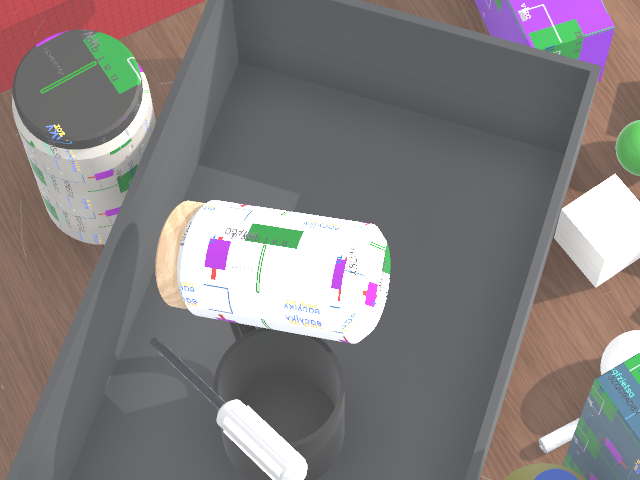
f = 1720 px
how far away is the block located at 601,230 from the camera in this shot
A) 114.7 cm B) 78.7 cm

A

What distance separates the surface at 52,53 from the camera?
A) 57.0 cm B) 108.6 cm

B

How far does the jar located at 274,269 sit from the mug located at 285,394?
A) 14.7 cm B) 7.1 cm

A

Tell me the distance between the camera and the surface at 347,8.
A) 162.7 cm B) 80.2 cm C) 114.2 cm D) 56.3 cm

C

